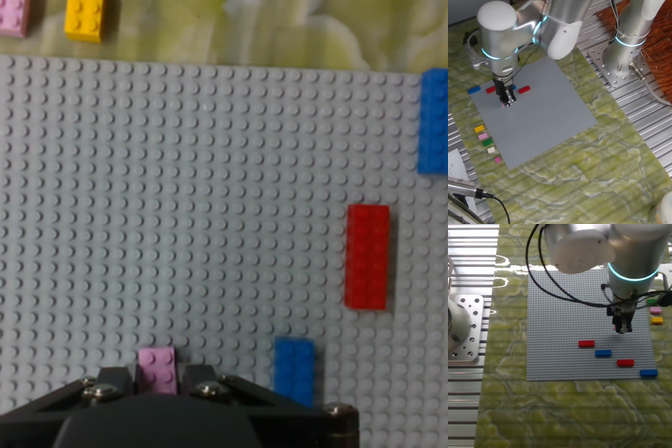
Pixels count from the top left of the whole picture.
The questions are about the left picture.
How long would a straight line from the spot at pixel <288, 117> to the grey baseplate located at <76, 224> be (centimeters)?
11.1 cm
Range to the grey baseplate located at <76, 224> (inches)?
10.1 in
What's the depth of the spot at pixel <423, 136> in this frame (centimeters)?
27.0 cm
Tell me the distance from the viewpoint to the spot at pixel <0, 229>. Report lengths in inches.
9.9 in
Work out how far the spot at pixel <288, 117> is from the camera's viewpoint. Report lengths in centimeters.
26.8 cm
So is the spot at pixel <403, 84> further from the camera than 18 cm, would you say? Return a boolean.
true
